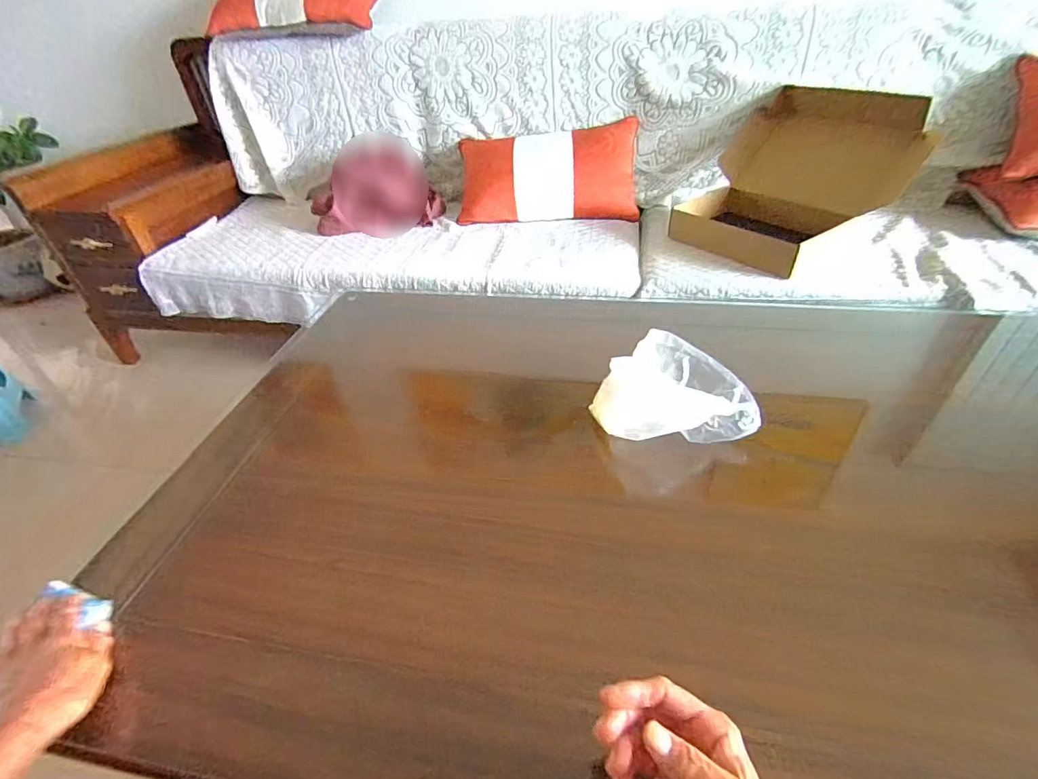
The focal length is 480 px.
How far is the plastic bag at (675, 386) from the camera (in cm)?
62.1
